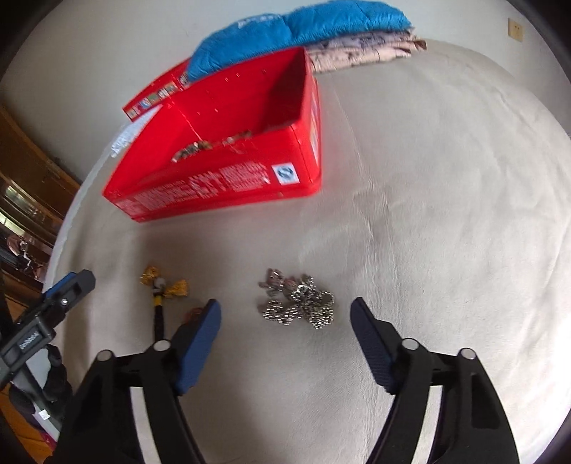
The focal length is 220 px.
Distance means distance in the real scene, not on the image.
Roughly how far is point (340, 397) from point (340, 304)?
61mm

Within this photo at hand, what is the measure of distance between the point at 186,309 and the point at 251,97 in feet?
1.06

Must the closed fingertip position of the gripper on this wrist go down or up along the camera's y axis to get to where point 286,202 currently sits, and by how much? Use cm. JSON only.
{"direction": "up", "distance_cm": 7.0}

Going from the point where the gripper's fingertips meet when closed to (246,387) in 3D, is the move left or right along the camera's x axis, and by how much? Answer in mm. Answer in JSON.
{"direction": "left", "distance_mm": 28}

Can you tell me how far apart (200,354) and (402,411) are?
76 mm

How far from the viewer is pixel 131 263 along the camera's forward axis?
0.21 m

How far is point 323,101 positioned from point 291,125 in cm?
16.9

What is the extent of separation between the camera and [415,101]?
195 millimetres

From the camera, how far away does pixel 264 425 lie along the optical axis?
0.354 ft

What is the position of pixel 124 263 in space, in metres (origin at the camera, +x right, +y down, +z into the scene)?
(-0.200, 0.025, 0.218)

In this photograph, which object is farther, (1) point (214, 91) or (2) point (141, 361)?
(1) point (214, 91)

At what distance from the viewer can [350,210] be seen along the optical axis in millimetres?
159

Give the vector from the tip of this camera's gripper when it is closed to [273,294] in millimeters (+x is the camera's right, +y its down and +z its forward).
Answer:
(-9, -1, 19)

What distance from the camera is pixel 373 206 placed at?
6.09 inches

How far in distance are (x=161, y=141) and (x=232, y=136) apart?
135 millimetres

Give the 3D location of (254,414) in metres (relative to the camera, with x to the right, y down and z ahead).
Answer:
(-0.021, 0.115, 0.113)

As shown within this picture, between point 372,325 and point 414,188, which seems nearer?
point 372,325

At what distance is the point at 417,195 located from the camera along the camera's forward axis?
147 millimetres

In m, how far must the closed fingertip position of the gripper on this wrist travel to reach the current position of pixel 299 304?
0.01

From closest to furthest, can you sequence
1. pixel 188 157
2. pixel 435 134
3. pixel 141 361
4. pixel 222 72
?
pixel 141 361 < pixel 188 157 < pixel 435 134 < pixel 222 72

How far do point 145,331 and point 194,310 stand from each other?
0.07 m

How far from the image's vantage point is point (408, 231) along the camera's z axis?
13.8 centimetres

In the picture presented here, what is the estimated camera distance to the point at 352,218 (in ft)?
0.51

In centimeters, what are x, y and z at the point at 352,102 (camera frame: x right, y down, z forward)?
(8.3, -17.3, 22.0)

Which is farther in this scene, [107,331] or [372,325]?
[107,331]

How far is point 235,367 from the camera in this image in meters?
0.13

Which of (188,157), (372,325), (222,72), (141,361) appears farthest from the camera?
(222,72)
